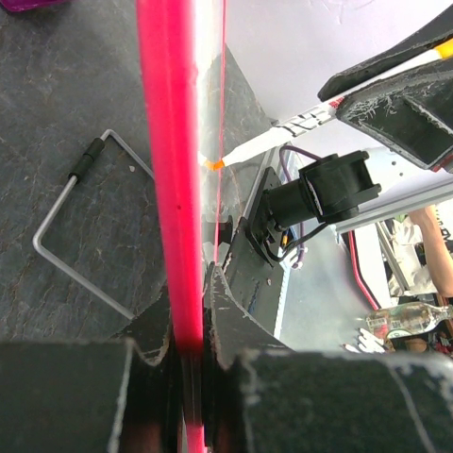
Which way must you shift to be aligned with the marker at x=321, y=113: left or right? Answer in a sentence.
Answer: It's right for the marker at x=321, y=113.
I want to know how far the marker at x=321, y=113 is from the camera. Tell me briefly.
Answer: 18.7 cm, roughly.
